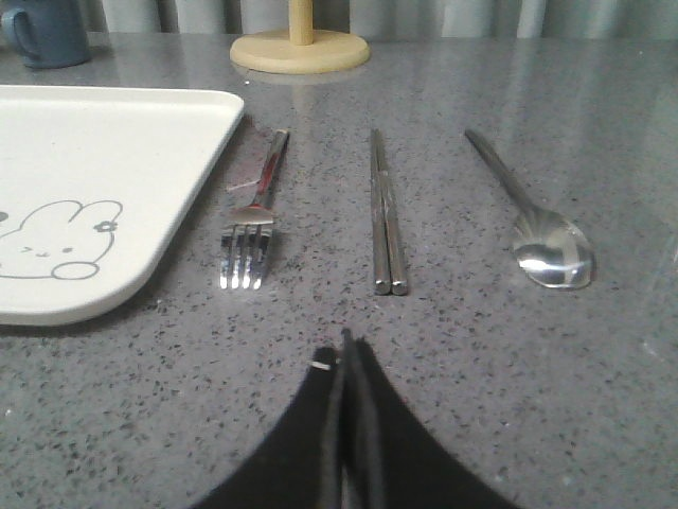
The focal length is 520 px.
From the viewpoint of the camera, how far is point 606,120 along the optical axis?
40.1 centimetres

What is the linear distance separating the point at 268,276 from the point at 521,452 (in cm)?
12.5

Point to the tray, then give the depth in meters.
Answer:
[94,200], 0.291 meters

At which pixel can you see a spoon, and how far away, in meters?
(535, 224), 0.274 meters

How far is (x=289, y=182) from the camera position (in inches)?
12.44

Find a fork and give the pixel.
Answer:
[251,216]

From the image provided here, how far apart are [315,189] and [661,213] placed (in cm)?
19.0

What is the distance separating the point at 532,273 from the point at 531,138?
168 millimetres

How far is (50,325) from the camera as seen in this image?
20.0 cm

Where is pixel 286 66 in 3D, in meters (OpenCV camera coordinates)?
(-0.048, -0.170, 0.507)

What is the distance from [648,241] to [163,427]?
0.238 m

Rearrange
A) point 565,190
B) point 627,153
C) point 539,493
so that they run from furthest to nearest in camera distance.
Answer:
1. point 627,153
2. point 565,190
3. point 539,493

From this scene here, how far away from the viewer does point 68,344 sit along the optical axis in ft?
0.660

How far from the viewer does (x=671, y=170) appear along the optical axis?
0.328 m

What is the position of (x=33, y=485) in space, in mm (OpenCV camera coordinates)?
(-88, 71, 153)

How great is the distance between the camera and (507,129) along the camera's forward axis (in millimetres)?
387

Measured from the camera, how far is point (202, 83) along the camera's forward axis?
481 millimetres

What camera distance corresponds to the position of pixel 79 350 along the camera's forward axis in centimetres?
19.9

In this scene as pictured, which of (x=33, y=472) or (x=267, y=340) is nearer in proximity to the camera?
(x=33, y=472)

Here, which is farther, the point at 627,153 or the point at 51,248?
the point at 627,153
